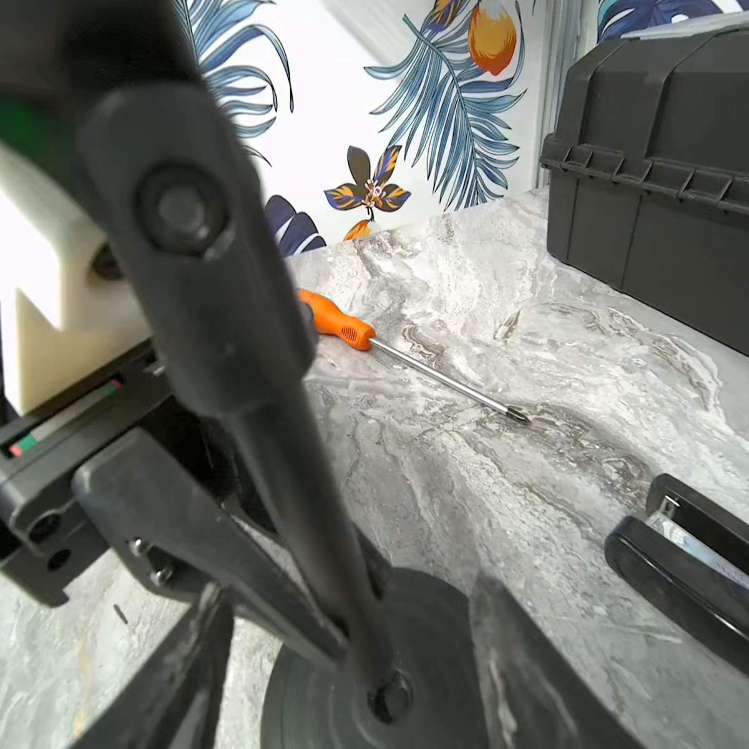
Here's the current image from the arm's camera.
To reach the orange-handled screwdriver near 334,323, the hand has to go left.
